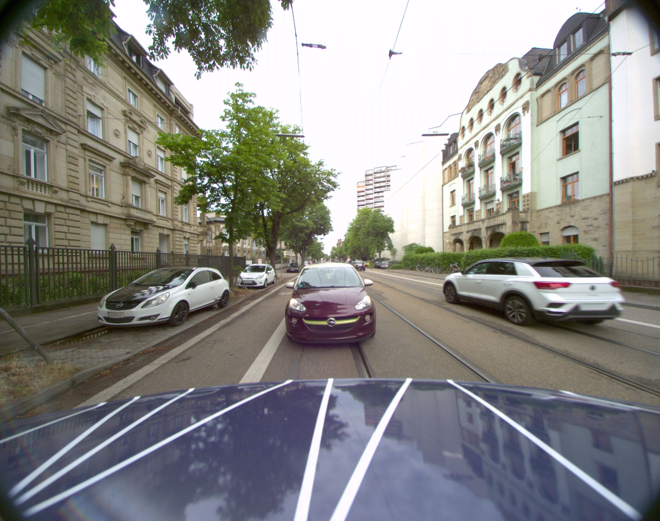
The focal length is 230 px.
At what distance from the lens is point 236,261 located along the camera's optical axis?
2253 centimetres

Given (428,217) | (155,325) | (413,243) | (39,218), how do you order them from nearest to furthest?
(155,325)
(39,218)
(428,217)
(413,243)

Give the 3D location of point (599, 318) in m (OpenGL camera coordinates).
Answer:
(4.15, -0.86, -3.59)

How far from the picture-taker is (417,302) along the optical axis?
8803mm

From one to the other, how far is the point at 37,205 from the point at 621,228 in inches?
1244

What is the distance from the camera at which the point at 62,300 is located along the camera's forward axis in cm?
760

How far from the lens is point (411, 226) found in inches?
1899

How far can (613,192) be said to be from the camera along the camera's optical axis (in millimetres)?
13860

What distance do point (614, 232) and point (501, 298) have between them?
15.6 metres

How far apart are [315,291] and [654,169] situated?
19.7m

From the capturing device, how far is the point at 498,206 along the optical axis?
22577 millimetres

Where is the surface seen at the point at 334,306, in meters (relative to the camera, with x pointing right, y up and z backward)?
(0.06, -0.75, -4.05)

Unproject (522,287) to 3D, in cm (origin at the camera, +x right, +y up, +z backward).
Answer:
(411, -53, -497)

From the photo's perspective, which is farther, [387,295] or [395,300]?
[387,295]

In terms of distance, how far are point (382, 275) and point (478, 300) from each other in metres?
16.8

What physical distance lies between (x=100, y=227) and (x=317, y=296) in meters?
18.4

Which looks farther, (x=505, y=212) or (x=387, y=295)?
(x=505, y=212)

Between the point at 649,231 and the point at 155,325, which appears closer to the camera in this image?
the point at 155,325

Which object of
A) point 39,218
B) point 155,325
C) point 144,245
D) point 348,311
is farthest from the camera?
point 144,245

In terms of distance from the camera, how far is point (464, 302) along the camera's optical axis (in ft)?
22.6

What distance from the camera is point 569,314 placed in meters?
4.15

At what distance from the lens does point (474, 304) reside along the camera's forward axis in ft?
21.5

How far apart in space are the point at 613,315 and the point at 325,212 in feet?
139
